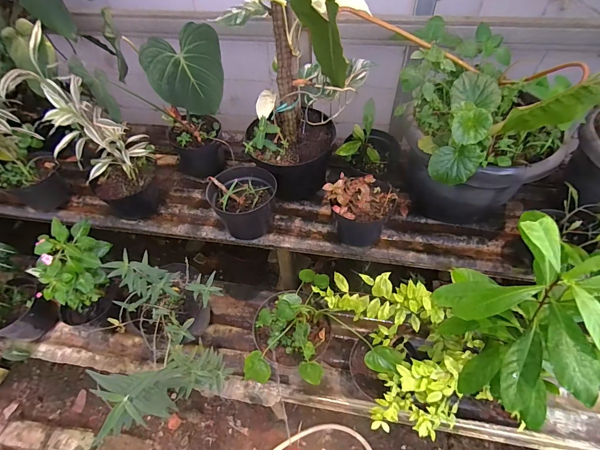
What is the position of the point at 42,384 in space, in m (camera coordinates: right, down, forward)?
(-1.202, 0.746, 1.551)

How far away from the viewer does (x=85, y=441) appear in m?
1.332

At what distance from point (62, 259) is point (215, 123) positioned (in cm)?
58.9

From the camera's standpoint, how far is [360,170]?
3.489ft

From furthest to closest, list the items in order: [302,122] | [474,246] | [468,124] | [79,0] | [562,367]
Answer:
1. [79,0]
2. [302,122]
3. [474,246]
4. [468,124]
5. [562,367]

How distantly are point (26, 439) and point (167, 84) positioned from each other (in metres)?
1.539

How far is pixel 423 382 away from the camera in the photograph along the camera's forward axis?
2.349 ft

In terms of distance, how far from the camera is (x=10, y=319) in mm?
1018

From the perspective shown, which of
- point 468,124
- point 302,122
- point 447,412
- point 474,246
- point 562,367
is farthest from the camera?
point 302,122

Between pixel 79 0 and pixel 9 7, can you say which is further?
pixel 79 0

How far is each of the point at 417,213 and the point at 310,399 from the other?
25.78 inches

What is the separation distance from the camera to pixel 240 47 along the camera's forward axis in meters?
1.666

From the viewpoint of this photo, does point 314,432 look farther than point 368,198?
Yes

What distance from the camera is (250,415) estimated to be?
1.388 m

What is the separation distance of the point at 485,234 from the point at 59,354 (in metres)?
1.398

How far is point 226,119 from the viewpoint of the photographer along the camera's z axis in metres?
1.836

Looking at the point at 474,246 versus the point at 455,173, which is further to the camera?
the point at 474,246

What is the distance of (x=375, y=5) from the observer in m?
1.314

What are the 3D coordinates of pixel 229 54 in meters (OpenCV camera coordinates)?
(-0.354, -0.860, 1.672)

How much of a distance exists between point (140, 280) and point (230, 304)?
38.6 centimetres

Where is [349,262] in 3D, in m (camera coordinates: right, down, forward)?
(0.257, 0.194, 1.711)

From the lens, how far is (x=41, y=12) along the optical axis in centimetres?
105.6

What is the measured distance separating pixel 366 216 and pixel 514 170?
1.142 ft
